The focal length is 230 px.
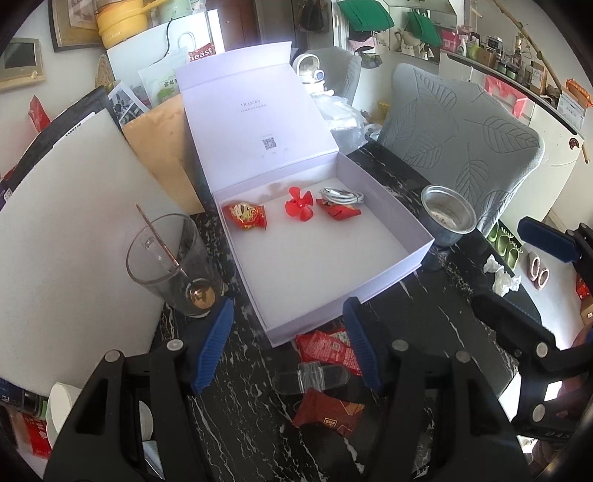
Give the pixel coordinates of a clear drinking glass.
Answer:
(169, 260)

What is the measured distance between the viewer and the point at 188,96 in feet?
1.06

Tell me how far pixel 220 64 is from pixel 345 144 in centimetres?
28.6

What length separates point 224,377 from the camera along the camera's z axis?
0.21 metres

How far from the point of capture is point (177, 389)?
2.01 inches

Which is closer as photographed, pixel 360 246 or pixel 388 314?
pixel 388 314

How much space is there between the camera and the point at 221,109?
332 mm

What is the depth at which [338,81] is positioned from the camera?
1.876ft

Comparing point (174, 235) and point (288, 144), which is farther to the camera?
point (288, 144)

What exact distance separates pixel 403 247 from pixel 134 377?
0.33m

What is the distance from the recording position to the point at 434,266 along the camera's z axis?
27.6 cm

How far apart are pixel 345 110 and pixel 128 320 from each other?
0.49 m

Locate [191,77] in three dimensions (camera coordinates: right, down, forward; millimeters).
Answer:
(-175, -289, 306)

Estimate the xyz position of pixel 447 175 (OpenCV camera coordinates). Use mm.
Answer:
(379, -149, 434)

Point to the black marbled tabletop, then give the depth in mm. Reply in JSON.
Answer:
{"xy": [426, 319], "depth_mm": 232}

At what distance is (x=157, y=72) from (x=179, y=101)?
0.34 metres

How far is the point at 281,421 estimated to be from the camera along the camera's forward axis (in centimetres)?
18.1

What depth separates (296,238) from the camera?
32.6 cm

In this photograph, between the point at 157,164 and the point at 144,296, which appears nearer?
the point at 144,296
